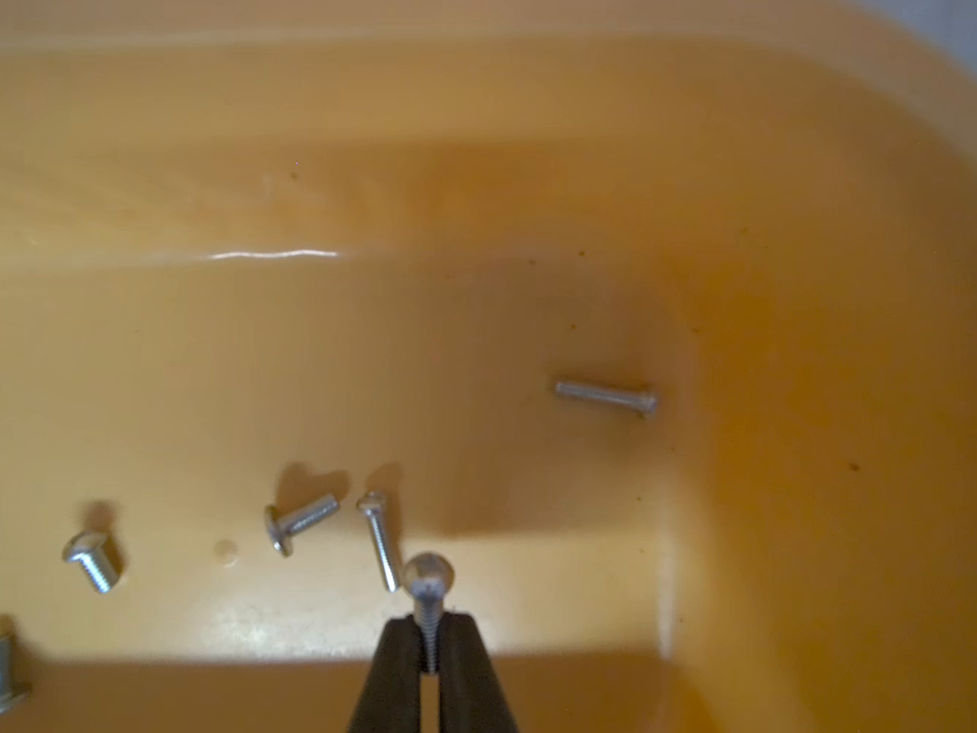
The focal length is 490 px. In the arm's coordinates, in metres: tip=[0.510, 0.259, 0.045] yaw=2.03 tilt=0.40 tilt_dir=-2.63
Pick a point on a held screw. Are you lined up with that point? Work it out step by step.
Held screw: at (431, 574)
Where the gripper would land: (426, 605)
Error right in the image ≈ 0.001 m
Error up in the image ≈ 0.005 m
Image right, in the arm's axes = (cos(yaw), sin(yaw)) = (cos(2.03), sin(2.03)) = (-0.443, 0.896)
Image up, in the arm's axes = (-sin(yaw), cos(yaw)) = (-0.896, -0.443)
Move = error right * image right + error up * image up = 0.001 * (-0.443, 0.896) + 0.005 * (-0.896, -0.443) = (-0.005, -0.001) m
New position = tip + move = (0.510, 0.259) + (-0.005, -0.001) = (0.505, 0.258) m
Distance to move = sqrt((-0.005)^2 + (-0.001)^2) = 0.005 m
Lined up (within 0.02 m)? 0.005 < 0.02, so yes
